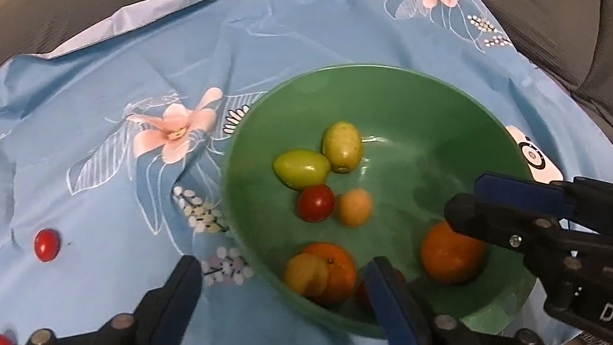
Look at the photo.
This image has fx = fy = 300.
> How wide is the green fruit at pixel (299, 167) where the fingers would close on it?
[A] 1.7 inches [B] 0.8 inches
[A]
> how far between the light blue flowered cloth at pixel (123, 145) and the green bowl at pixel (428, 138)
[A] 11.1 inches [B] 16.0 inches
[A]
